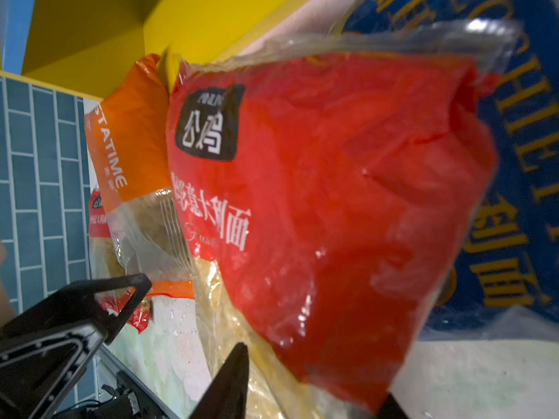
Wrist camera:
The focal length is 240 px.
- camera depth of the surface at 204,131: 10.9 centimeters
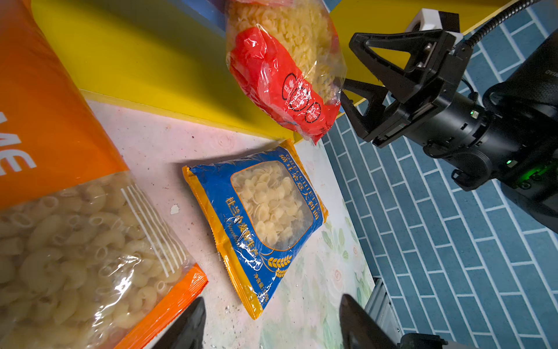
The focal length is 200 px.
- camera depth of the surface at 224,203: 23.6 centimeters
